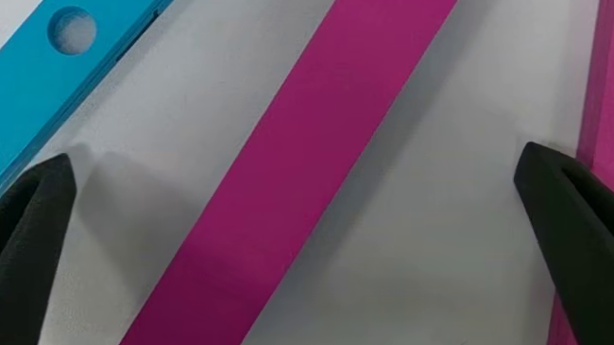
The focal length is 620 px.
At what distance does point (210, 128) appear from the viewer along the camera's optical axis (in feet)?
0.427

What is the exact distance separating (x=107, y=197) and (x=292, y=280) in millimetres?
43

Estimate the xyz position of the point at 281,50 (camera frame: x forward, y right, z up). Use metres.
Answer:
(0.132, -0.006, 0.026)

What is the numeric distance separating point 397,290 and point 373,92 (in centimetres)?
4.2

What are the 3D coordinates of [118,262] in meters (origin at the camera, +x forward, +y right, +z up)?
(0.127, -0.040, -0.019)

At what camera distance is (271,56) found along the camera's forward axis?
132 millimetres

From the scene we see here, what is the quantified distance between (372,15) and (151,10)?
0.148 ft

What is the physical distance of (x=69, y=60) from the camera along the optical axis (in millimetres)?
122

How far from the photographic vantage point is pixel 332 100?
0.119 metres

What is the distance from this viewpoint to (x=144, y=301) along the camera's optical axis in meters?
0.127

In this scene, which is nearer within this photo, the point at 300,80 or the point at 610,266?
the point at 610,266

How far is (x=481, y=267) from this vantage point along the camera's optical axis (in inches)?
5.16

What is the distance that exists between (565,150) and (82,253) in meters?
0.104

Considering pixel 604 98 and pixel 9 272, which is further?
pixel 604 98

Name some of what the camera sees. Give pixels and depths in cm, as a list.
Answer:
- blue strip (72, 39): 12.8 cm

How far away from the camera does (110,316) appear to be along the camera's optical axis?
0.126 m

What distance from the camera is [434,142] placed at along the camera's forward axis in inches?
5.20
